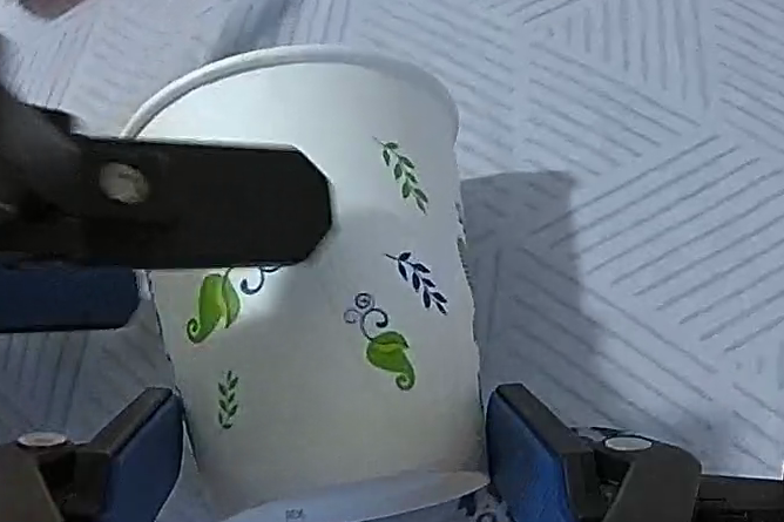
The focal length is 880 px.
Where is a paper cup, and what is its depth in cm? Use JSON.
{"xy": [328, 381], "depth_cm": 12.6}
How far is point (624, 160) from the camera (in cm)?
20.5
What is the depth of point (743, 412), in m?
0.166
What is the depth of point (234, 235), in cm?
12.2
